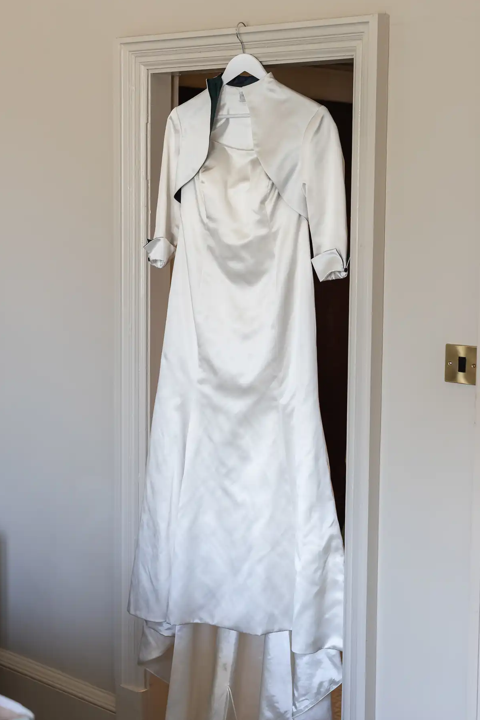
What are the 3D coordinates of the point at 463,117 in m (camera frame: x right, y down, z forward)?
(0.49, -0.53, 1.86)

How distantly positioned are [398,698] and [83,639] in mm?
1002

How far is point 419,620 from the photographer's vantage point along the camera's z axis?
2035 millimetres

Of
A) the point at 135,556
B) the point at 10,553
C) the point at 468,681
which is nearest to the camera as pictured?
the point at 468,681

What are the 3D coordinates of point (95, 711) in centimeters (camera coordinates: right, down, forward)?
(-44, 106, 255)

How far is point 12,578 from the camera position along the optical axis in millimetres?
2731

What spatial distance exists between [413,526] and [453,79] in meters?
1.03

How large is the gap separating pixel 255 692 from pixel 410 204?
4.60ft

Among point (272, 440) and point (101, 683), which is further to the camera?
point (101, 683)

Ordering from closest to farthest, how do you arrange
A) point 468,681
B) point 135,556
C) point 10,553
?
1. point 468,681
2. point 135,556
3. point 10,553

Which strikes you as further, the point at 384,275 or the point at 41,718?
the point at 41,718

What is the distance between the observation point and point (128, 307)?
2.34 m

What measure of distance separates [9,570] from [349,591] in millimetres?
1220

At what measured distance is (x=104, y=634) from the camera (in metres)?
2.54

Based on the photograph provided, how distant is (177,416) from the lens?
7.27 ft

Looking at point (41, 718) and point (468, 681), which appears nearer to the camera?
point (468, 681)

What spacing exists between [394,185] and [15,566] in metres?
1.70

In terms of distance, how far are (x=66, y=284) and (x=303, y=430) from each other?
88 centimetres

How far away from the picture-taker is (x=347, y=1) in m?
1.97

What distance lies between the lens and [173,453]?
222 centimetres

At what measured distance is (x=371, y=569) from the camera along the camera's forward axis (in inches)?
81.0

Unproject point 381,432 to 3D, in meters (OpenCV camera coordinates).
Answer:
(0.34, 0.18, 2.05)

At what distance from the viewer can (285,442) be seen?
6.96 ft
